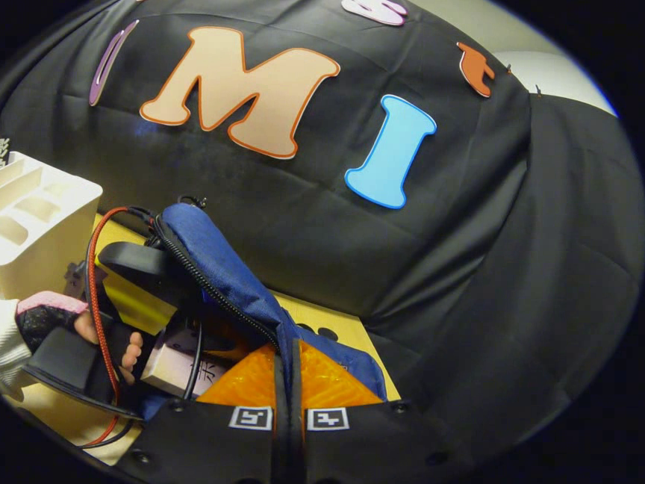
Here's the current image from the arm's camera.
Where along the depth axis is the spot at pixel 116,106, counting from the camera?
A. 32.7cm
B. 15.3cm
A
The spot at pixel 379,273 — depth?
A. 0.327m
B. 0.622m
B
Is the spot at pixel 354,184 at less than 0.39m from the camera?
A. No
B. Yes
A
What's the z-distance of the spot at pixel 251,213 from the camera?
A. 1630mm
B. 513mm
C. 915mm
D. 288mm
B
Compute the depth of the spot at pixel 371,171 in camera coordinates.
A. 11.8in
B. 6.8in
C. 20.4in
C
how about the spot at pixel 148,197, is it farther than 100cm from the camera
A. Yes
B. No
B
